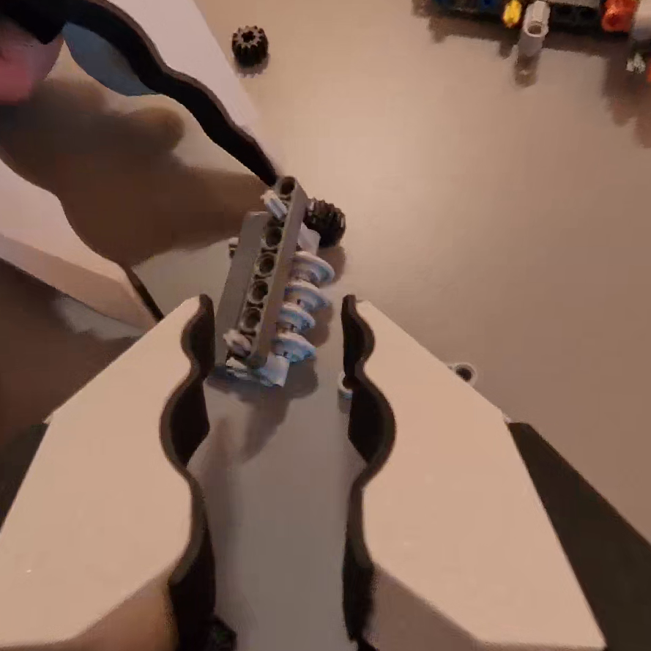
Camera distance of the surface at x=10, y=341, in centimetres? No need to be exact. Around 19 centimetres
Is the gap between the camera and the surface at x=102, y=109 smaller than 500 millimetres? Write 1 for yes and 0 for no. 1
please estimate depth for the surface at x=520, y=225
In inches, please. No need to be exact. Around 8 inches
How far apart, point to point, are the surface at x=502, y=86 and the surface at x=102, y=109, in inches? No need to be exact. Around 6 inches
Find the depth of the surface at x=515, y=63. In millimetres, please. Around 213 millimetres
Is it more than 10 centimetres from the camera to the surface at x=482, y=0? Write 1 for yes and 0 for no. 1
